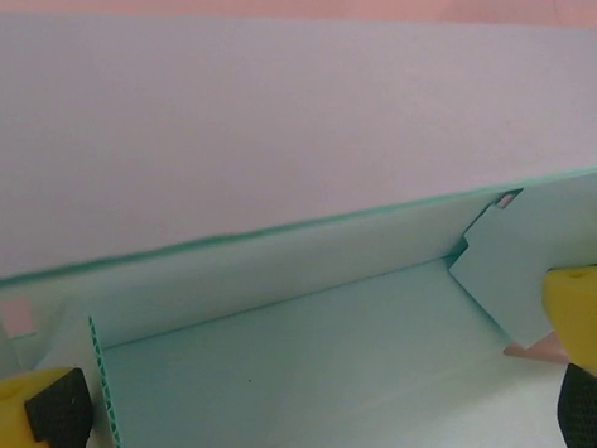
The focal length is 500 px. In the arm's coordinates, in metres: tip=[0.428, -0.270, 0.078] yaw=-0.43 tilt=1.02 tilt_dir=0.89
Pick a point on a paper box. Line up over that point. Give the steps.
Paper box: at (295, 359)
Going straight down, the gripper lands at: (249, 426)
Offset right in the image ≈ 0.013 m
Offset up in the image ≈ 0.019 m
Image right, in the arm's axes = (cos(yaw), sin(yaw)) = (cos(-0.43), sin(-0.43)) = (0.909, -0.417)
Image up, in the arm's axes = (-sin(yaw), cos(yaw)) = (0.417, 0.909)
Move = offset right × image right + offset up × image up = 0.013 × (0.909, -0.417) + 0.019 × (0.417, 0.909) = (0.020, 0.012) m
Target = tip + move = (0.428, -0.270) + (0.020, 0.012) = (0.448, -0.258) m
Length of the move = √(0.020² + 0.012²) = 0.023 m
Lined up to begin with (within 0.02 m)? 0.023 ≥ 0.02, so no
